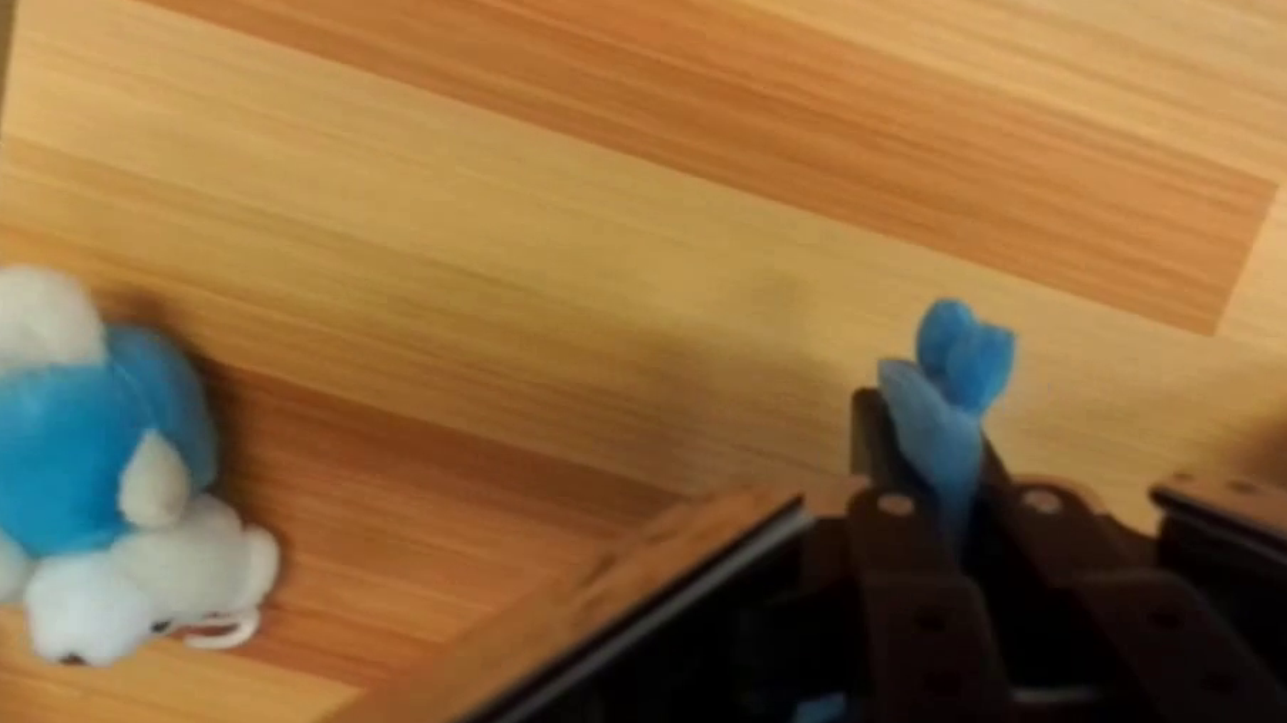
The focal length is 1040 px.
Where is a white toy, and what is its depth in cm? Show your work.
Location: (97, 538)
Endpoints: (53, 272), (131, 651)
Span in pixels = sqrt((131 - 53)^2 + (651 - 272)^2) = 387 px
Real span: about 6.6 cm
Depth = focal length * real span / span in pixels = 1040 * 6.6 / 387 = 17.7 cm
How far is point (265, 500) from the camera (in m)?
0.21
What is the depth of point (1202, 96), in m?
0.19
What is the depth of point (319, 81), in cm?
19.1
